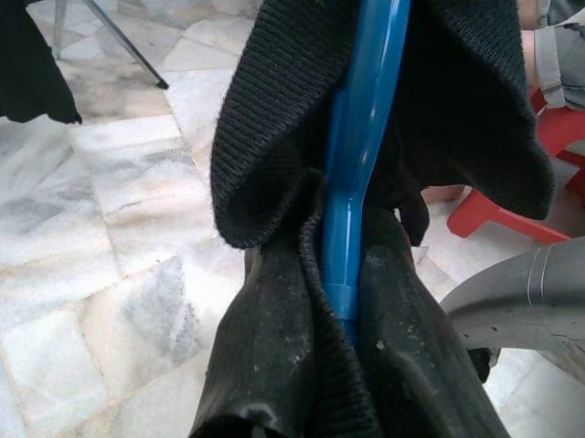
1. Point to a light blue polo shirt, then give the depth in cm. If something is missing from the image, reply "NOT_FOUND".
NOT_FOUND
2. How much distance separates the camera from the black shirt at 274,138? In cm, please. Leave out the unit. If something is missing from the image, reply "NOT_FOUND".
6.6
